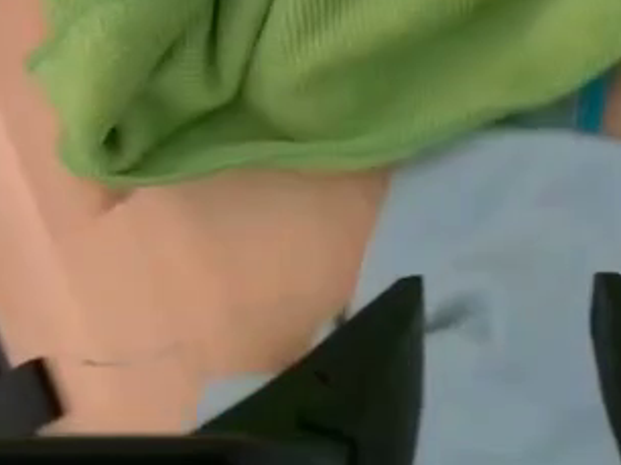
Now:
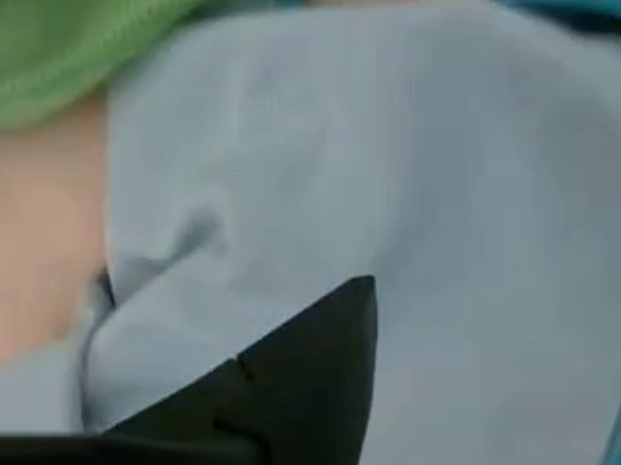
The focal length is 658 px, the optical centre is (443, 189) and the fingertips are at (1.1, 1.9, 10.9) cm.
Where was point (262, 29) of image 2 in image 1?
[573, 149]
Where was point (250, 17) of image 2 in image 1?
[565, 136]
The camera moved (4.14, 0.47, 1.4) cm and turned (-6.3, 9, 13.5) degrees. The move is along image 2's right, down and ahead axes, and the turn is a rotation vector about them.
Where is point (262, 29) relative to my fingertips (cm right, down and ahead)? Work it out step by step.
Same point in image 1: (573, 149)
Lens distortion: small
Without the rotation = (573, 149) rotated by (6.3, -9, -13.5) degrees = (449, 60)
Disparity in x = 449 - 262 = 187 px
Pixels from centre = 449 - 443 = 6 px
Depth = (focal length × move right - pixels from centre × move ahead) / disparity = (658 × 4.14 - 6 × 1.4) / 187 = (2724.12 - 8.4) / 187 = 2715.72 / 187 = 14.5 cm
Right of the camera = (x - centre x) × depth / focal length = (262 - 443) × 14.5 / 658 = -4.0 cm
Down from the camera = (y - centre y) × depth / focal length = (29 - 189) × 14.5 / 658 = -3.5 cm
From the fingertips = (right, down, depth) - fingertips = (-4.0, -3.5, 14.5) - (1.1, 1.9, 10.9) = (-5.1, -5.4, 3.6) cm
Between the fingers? no
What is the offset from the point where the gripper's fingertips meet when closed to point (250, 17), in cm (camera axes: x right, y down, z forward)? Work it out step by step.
Same point in image 1: (565, 136)
Lens distortion: small
Without the rotation = (565, 136) rotated by (6.3, -9, -13.5) degrees = (438, 49)
Disparity in x = 438 - 250 = 188 px
Pixels from centre = 438 - 443 = -5 px
Depth = (focal length × move right - pixels from centre × move ahead) / disparity = (658 × 4.14 - (-5) × 1.4) / 188 = (2724.12 - (-7)) / 188 = 2731.12 / 188 = 14.5 cm
Right of the camera = (x - centre x) × depth / focal length = (250 - 443) × 14.5 / 658 = -4.3 cm
Down from the camera = (y - centre y) × depth / focal length = (17 - 189) × 14.5 / 658 = -3.8 cm
From the fingertips = (right, down, depth) - fingertips = (-4.3, -3.8, 14.5) - (1.1, 1.9, 10.9) = (-5.4, -5.7, 3.6) cm
Between the fingers? no
